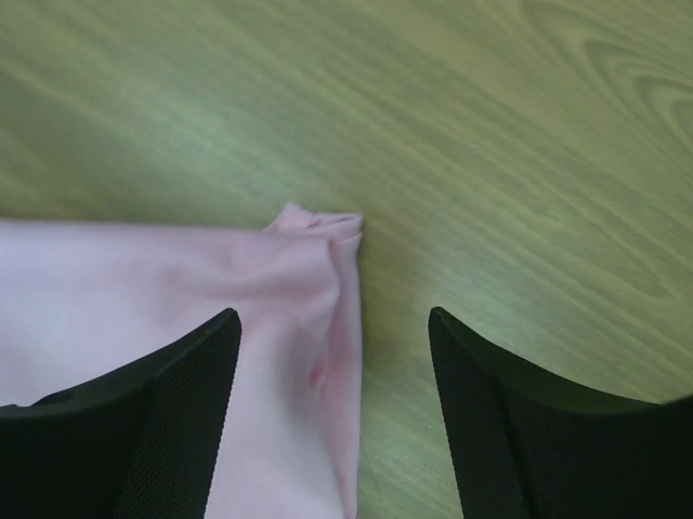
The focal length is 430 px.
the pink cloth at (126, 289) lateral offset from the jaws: Left by 10 cm.
